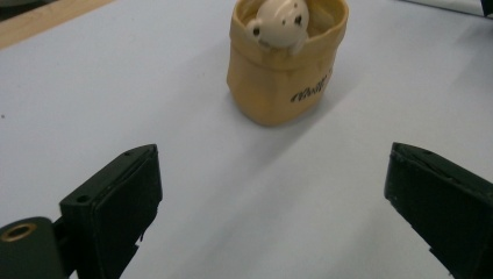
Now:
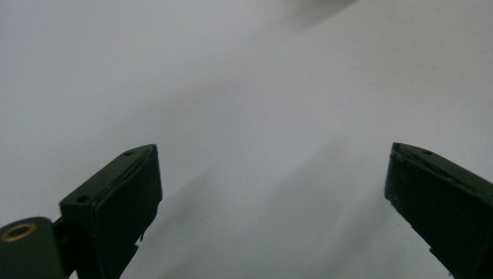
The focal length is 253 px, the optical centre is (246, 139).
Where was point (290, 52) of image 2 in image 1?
[244, 201]
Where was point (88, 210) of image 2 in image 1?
on the gripper
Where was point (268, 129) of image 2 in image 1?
out of view
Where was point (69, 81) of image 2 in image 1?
hidden
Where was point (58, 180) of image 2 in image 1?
out of view
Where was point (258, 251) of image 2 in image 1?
out of view
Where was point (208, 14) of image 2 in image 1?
[169, 157]
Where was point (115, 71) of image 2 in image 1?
hidden
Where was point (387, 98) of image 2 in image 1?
[332, 252]
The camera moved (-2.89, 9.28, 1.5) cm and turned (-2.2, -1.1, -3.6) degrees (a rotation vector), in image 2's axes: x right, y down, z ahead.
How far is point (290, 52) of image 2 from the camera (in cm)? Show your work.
Match in image 1: (244, 201)
Lens distortion: small
Corrected for the turn = (244, 201) rotated by (2.2, 1.1, 3.6) degrees = (245, 191)
Shift in y = 191 - 52 = 139 px
Pixels from centre = 191 - 139 = 52 px
Depth = (focal length × move down - pixels from centre × move ahead) / shift = (253 × 9.28 - 52 × 1.5) / 139 = (2347.84 - 78) / 139 = 2269.84 / 139 = 16.3 cm
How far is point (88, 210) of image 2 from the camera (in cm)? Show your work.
Match in image 1: it moves with the camera, so can't triangulate
Depth by eye ≈ 5.8 cm
